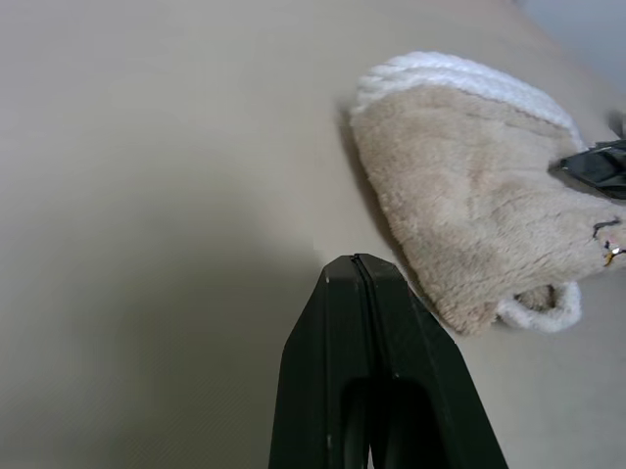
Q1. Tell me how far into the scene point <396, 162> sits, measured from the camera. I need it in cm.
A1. 13.8 centimeters.

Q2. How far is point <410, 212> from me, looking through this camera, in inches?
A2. 5.2 inches.

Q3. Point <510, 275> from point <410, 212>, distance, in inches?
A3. 1.5 inches.

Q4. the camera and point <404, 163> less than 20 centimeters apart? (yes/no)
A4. Yes.

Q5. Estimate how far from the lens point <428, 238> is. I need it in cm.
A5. 12.9 centimeters.

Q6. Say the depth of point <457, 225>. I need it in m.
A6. 0.129 meters.

